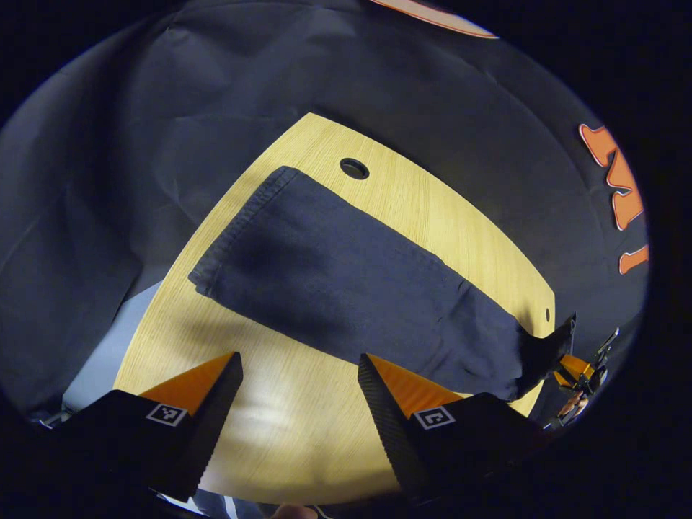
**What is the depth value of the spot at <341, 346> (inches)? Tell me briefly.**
9.1 in.

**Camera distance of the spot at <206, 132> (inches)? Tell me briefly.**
It's roughly 15.0 in from the lens.

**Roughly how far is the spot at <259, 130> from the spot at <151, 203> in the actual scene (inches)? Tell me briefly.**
Just about 14.8 in.

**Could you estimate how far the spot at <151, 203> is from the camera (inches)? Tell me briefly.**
Its depth is about 17.7 in.

